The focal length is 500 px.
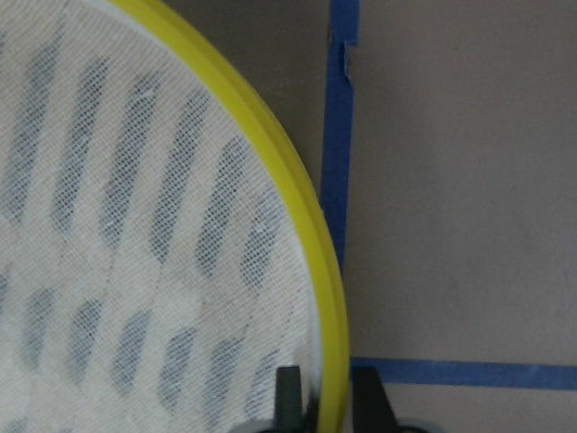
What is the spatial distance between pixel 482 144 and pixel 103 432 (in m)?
0.163

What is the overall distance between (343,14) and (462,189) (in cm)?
7.4

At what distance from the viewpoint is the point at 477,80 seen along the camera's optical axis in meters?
0.175

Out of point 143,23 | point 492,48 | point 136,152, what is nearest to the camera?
point 143,23

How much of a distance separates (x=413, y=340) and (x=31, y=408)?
13.7cm

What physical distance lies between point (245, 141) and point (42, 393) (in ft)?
0.355

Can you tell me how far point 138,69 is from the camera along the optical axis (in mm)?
145

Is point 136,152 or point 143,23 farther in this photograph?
point 136,152

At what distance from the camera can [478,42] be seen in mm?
173

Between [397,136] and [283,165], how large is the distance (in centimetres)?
7.4

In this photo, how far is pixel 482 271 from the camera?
18.7 centimetres

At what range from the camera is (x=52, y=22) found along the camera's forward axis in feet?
0.464

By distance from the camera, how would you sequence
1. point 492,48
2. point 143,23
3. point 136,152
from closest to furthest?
1. point 143,23
2. point 136,152
3. point 492,48

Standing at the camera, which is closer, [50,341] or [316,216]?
[316,216]

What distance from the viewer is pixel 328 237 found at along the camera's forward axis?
0.410 ft

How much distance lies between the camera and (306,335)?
0.155m

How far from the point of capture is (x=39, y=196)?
0.154 metres

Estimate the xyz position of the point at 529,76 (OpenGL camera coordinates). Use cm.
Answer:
(8.4, 4.9, -17.5)

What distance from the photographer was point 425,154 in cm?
18.0

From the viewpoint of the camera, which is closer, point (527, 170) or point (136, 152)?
point (136, 152)

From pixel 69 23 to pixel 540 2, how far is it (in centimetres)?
15.1

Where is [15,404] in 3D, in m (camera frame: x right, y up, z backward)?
(-0.092, -0.063, -0.170)

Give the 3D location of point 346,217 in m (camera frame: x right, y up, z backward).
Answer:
(0.021, 0.000, -0.184)
